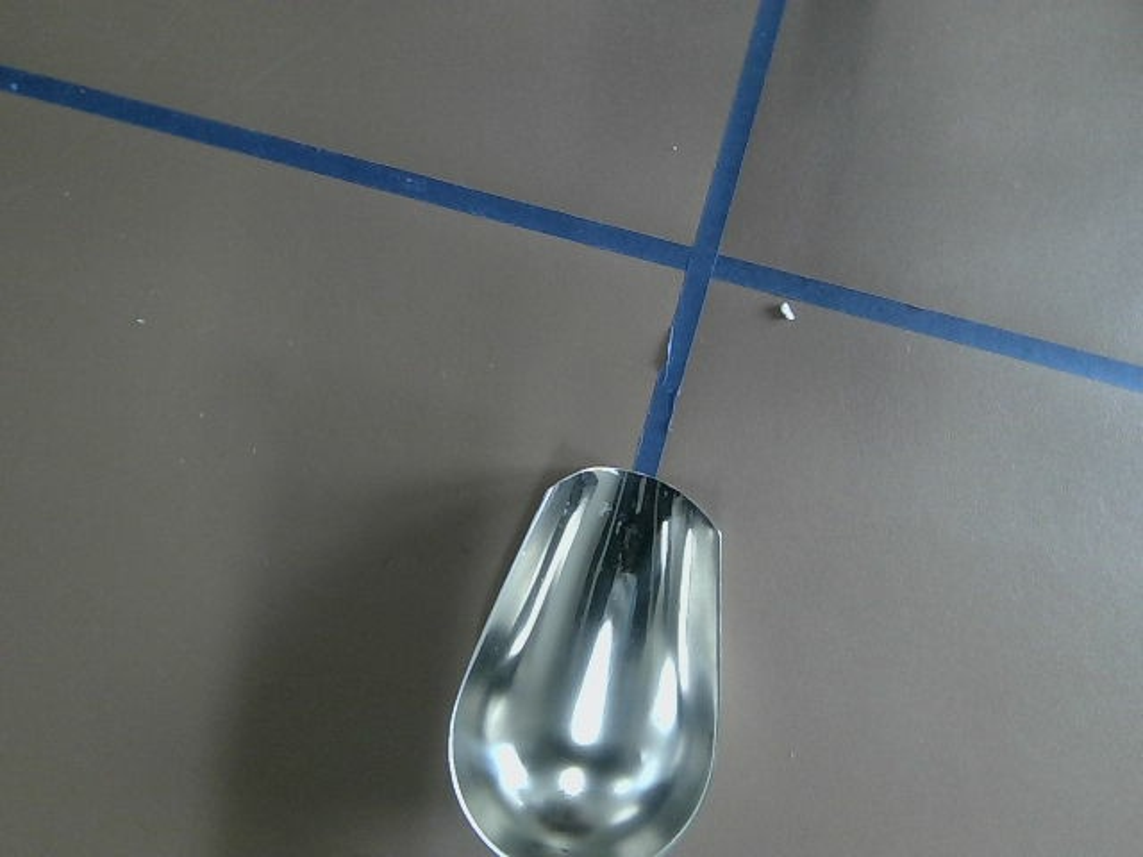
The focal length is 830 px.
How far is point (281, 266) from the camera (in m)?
0.34
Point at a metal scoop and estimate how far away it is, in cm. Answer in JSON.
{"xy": [584, 713], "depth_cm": 31.6}
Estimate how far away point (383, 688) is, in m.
0.34
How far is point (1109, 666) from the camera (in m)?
0.34
